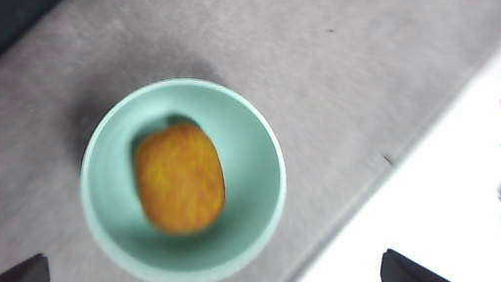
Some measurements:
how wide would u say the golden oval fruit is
5.5cm
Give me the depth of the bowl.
27.0cm
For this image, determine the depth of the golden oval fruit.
27.3cm
